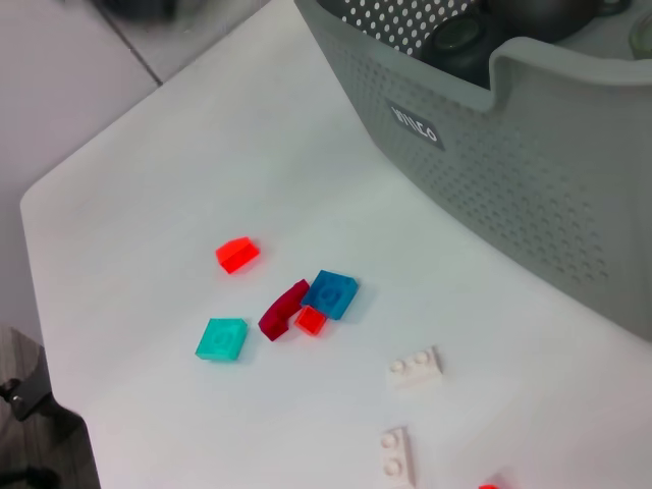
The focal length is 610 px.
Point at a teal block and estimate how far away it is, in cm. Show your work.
Location: (225, 335)
Edges: (214, 360), (230, 319)
Span in the image = sqrt((230 - 214)^2 + (360 - 319)^2) = 44 px
Real span ≈ 3.4 cm
Distance = focal length * real span / span in the image = 610 * 3.4 / 44 = 47.1 cm
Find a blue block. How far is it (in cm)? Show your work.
Location: (331, 292)
Edges: (321, 312), (339, 275)
Span in the image = sqrt((339 - 321)^2 + (312 - 275)^2) = 41 px
Real span ≈ 3.1 cm
Distance = focal length * real span / span in the image = 610 * 3.1 / 41 = 46.1 cm
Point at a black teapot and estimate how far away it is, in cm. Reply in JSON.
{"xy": [548, 20], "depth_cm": 49.2}
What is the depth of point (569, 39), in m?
0.506
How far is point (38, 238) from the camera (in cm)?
72.5
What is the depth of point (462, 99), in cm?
27.1
